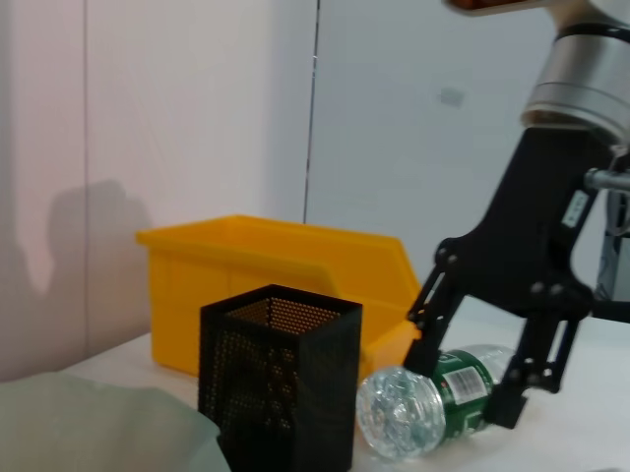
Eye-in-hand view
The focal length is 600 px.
Is point [415, 56] nearer to the point the photo was taken from than the bottle seen at [433, 398]? Return a boolean.

False

Calculate the distance from the bottle seen at [433, 398] to point [73, 174]. Report lengths in centimeters. Leave out the unit.

35.1

is point [73, 174] closer than 30 cm to the camera
Return a boolean.

False

Give me the range from the camera to point [32, 416]. Report lengths in centimeters. Leave out the unit.

35.0

Is the gap between the camera and point [611, 424] smaller than 20 cm? Return a boolean.

False

